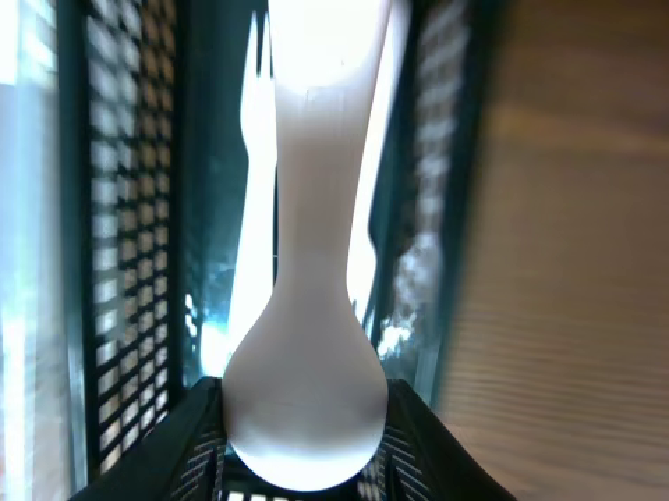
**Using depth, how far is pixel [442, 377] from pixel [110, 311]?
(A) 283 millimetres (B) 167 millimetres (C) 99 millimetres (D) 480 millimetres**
B

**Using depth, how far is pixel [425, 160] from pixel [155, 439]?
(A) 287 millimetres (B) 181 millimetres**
B

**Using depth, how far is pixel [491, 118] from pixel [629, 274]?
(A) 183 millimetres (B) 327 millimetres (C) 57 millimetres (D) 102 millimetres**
D

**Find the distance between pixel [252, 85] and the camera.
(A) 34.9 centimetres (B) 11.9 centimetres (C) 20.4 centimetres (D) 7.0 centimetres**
C

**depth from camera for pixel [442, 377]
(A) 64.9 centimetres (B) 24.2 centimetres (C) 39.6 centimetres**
B

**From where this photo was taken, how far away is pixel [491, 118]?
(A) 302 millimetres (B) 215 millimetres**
B

